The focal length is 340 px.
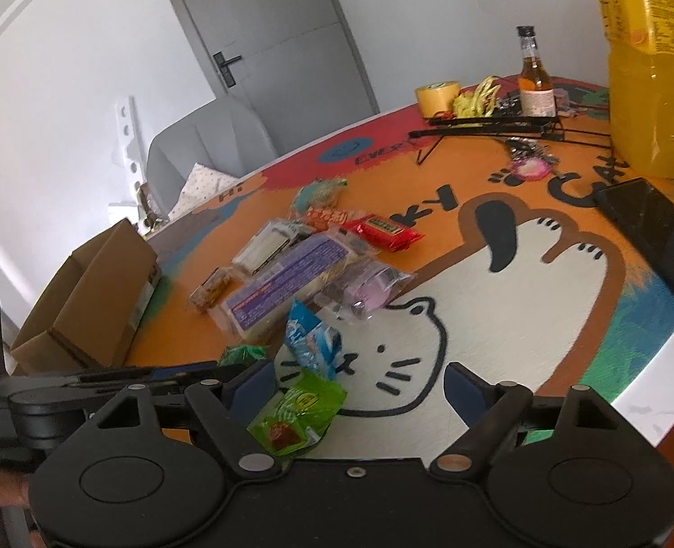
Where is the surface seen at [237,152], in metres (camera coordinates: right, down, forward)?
(-0.355, -0.431, 1.113)

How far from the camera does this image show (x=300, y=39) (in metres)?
1.619

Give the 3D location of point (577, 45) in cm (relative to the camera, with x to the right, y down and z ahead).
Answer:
(51.5, -51.5, 46.8)

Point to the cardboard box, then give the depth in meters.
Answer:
(94, 299), 0.297 meters

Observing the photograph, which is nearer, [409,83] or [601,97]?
[601,97]

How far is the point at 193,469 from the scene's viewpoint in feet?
0.166

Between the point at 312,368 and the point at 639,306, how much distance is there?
22.1cm

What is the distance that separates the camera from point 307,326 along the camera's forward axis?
0.703ft

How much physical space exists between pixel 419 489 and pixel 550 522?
0.078ft

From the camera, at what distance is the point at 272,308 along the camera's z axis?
0.255 m

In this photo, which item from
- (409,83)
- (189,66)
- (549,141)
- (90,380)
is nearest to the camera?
(90,380)

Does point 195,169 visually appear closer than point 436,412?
No

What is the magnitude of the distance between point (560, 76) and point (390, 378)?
2.715ft

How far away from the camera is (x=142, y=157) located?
1.675 meters

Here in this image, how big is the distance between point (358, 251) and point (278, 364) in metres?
0.113

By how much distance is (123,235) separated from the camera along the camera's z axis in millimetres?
369

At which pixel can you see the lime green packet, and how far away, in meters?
(297, 411), 0.174 meters

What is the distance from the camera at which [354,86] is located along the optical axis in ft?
6.118

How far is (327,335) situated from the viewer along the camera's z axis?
0.209 metres
